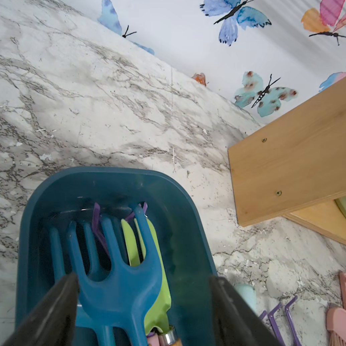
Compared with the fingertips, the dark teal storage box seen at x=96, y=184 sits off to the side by 0.044m to the left.
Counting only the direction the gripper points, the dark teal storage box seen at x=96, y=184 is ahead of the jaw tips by 0.120m.
